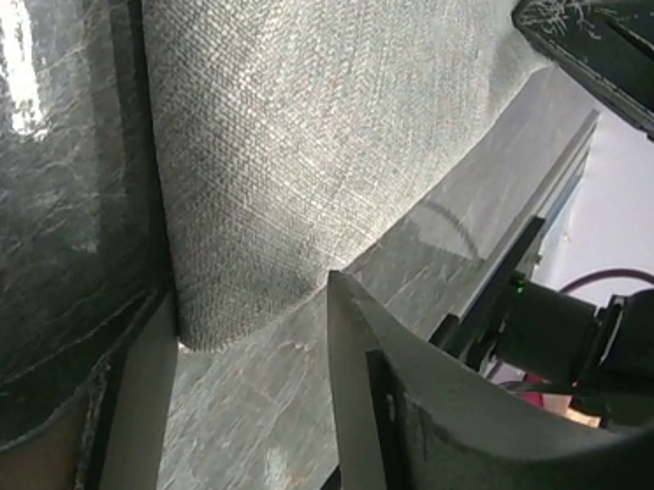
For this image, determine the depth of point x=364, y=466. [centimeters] 9.5
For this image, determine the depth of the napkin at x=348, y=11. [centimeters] 16.8
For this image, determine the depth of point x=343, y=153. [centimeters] 18.6
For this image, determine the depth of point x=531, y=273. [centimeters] 59.7
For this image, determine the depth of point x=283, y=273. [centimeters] 16.8
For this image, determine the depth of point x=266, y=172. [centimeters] 14.8
